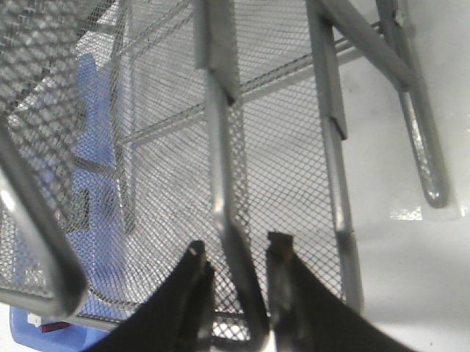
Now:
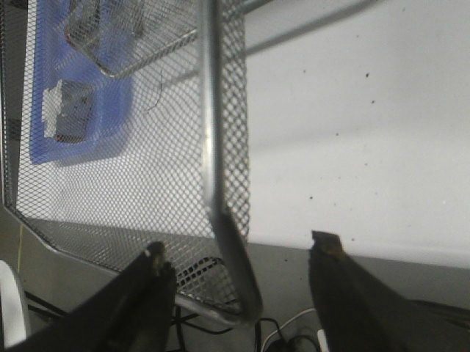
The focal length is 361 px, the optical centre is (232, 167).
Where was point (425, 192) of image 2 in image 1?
out of view
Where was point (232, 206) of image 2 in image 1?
moved
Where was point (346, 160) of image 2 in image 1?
out of view
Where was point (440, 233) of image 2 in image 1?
out of view
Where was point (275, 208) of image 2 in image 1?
out of view
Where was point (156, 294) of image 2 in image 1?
on the gripper
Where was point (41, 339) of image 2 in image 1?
on the gripper
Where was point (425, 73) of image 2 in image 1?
out of view
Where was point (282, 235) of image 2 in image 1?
out of view
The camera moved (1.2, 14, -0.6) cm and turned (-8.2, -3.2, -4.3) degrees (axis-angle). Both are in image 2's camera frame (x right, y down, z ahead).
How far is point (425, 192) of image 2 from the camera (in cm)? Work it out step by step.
Same point in image 1: out of view, so can't triangulate
Depth ≈ 16.8 cm
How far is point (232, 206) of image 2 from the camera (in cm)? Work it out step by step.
Same point in image 1: it moved, so can't triangulate
Depth ≈ 8.9 cm
